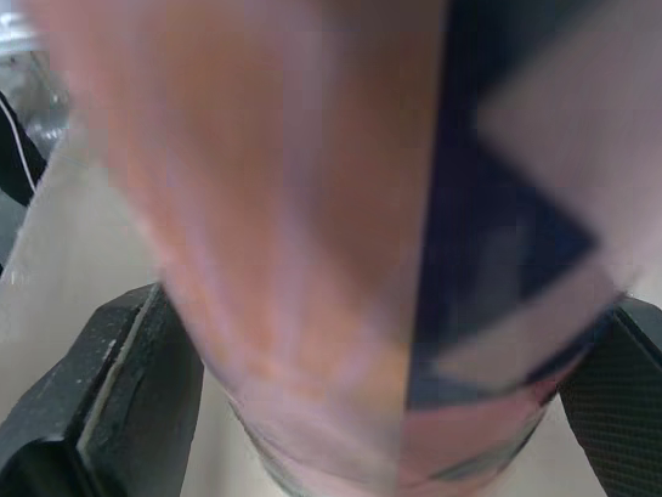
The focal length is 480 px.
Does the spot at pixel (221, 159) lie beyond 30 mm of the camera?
Yes
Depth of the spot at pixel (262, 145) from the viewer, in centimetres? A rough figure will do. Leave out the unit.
6
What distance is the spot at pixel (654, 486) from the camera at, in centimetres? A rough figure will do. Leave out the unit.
6
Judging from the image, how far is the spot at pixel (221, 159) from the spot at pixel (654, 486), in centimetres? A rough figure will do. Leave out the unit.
7
